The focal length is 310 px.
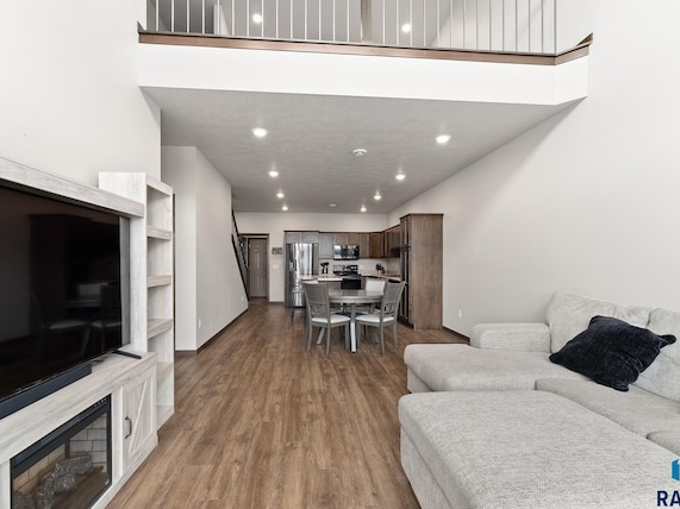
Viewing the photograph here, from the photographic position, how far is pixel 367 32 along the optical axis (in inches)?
109

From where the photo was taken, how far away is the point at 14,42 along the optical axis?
4.51ft

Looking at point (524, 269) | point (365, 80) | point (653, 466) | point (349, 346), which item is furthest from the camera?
point (349, 346)

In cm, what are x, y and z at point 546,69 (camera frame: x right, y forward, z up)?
(182, 282, 164)

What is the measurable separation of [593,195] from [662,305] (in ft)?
3.18

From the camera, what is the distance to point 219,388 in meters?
2.89

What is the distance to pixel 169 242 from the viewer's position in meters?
2.27

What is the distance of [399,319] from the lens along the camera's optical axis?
630 cm

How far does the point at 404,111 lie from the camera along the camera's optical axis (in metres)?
2.92

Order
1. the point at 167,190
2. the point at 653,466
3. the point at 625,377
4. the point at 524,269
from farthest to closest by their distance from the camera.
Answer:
the point at 524,269
the point at 167,190
the point at 625,377
the point at 653,466

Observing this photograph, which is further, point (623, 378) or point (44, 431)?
point (623, 378)

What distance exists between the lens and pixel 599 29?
258 centimetres

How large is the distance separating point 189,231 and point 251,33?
3207 mm

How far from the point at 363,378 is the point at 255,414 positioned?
1.17 metres

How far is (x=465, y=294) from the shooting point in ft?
15.5

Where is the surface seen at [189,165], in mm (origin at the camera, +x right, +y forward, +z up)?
(-1901, 3835, 1121)

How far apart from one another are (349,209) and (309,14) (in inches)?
192

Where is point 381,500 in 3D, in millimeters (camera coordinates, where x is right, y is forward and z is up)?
(205, 1562, -1233)

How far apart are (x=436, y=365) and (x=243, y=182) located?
15.0 ft

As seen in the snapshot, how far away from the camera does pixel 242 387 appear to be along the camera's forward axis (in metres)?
2.92

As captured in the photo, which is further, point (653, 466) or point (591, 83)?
point (591, 83)

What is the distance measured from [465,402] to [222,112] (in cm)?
299

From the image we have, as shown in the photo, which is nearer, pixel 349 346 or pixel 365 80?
pixel 365 80
